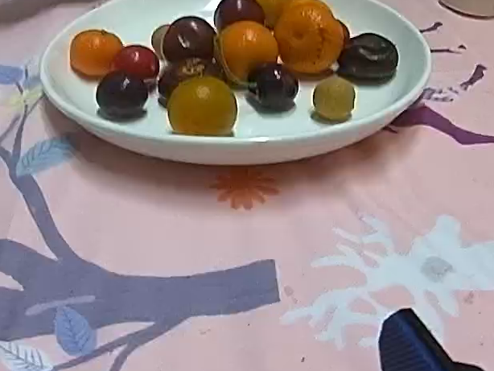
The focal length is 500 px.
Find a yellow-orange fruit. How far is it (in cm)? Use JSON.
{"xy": [203, 105], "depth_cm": 25.0}
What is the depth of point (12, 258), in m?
0.222
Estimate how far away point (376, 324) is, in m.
0.180
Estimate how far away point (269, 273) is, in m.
0.207
